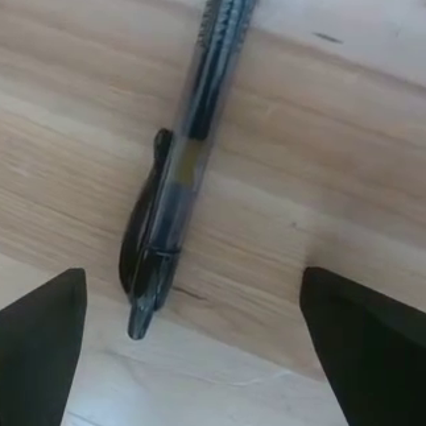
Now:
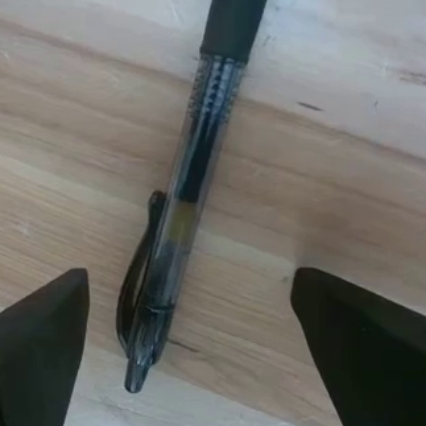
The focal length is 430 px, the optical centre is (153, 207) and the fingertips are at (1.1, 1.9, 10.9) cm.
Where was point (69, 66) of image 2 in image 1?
out of view
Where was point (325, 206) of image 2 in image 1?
[337, 145]
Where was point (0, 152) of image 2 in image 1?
out of view
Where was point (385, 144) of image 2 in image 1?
[407, 79]
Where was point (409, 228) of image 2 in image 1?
out of view
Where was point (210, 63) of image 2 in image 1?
out of view
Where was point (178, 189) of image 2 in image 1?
[186, 128]
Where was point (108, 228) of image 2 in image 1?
[110, 169]
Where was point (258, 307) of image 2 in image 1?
[265, 253]
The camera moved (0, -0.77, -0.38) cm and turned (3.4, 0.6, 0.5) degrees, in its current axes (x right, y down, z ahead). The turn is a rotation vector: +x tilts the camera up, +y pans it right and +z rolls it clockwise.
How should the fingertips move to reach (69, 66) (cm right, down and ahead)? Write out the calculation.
Same point in image 1: out of view, so can't triangulate
Depth by eye ≈ 9.9 cm
Right of the camera = (x − centre x) × depth ÷ focal length = (69 − 153) × 9.9 ÷ 430 = -1.9 cm
Down from the camera = (y − centre y) × depth ÷ focal length = (66 − 207) × 9.9 ÷ 430 = -3.2 cm
From the fingertips = (right, down, depth) − fingertips = (-1.9, -3.2, 9.9) − (1.1, 1.9, 10.9) = (-3.0, -5.1, -1.0) cm
Between the fingers? no
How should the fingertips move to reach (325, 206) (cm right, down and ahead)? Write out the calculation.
Same point in image 1: (337, 145)
Lens distortion: small
Corrected for the turn = (337, 145) rotated by (-3.4, -0.6, -0.5) degrees = (330, 170)
Parallax in y = 170 − 206 = -36 px
Pixels from centre = 170 − 207 = -37 px
Depth = (focal length × move down − pixels from centre × move ahead) ÷ parallax = (430 × (-0.77) − (-37) × (-0.38)) ÷ (-36) = (-331.1 − 14.06) ÷ (-36) = -345.16 ÷ (-36) = 9.6 cm
Right of the camera = (x − centre x) × depth ÷ focal length = (325 − 153) × 9.6 ÷ 430 = 3.8 cm
Down from the camera = (y − centre y) × depth ÷ focal length = (206 − 207) × 9.6 ÷ 430 = 0.0 cm
From the fingertips = (right, down, depth) − fingertips = (3.8, 0.0, 9.6) − (1.1, 1.9, 10.9) = (2.7, -1.9, -1.3) cm
Between the fingers? no
